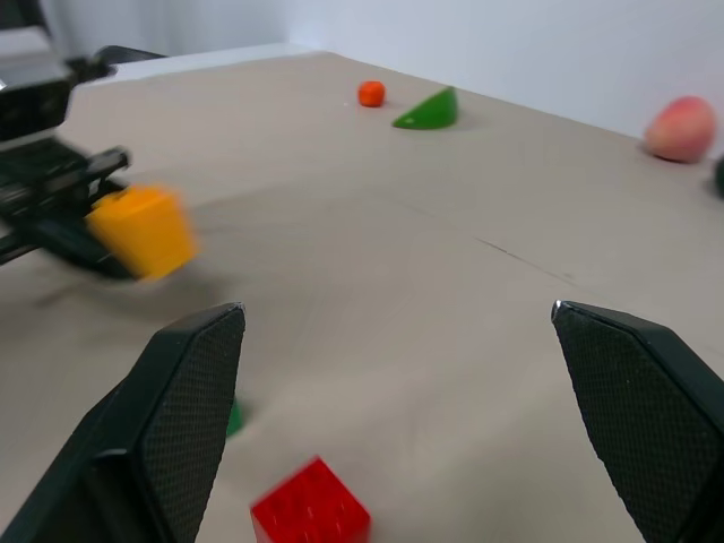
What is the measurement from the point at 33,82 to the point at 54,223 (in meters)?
0.067

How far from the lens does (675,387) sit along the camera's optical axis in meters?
0.064

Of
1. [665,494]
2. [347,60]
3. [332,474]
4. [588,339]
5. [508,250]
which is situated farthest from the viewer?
[347,60]

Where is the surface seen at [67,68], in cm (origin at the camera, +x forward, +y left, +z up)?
(22.3, 14.7, 10.2)

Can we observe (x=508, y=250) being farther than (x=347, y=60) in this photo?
No

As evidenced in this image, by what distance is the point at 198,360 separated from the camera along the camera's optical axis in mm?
74

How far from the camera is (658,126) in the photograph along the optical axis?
0.542 m

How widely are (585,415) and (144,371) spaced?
3.24 inches

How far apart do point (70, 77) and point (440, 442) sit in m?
0.253

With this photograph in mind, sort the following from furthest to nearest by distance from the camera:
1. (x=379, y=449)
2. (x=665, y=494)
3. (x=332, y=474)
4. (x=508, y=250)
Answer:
(x=508, y=250), (x=379, y=449), (x=332, y=474), (x=665, y=494)

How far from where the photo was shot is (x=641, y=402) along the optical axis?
72 mm

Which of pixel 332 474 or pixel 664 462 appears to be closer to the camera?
pixel 664 462

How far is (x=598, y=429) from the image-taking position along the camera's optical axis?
0.085 meters

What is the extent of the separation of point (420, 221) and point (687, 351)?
317 mm

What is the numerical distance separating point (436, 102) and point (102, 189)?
0.439m

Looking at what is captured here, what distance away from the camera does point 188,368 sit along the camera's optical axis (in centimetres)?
7.0

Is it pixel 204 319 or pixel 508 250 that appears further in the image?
pixel 508 250

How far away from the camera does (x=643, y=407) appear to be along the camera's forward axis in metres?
0.072

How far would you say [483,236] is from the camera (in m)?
0.368

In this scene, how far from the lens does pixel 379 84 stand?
638 millimetres

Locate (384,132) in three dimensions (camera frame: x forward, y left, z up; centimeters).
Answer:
(55.6, -3.0, 17.0)

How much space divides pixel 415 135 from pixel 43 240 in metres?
0.434

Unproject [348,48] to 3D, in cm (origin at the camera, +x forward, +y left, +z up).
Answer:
(86.6, 2.1, 43.0)
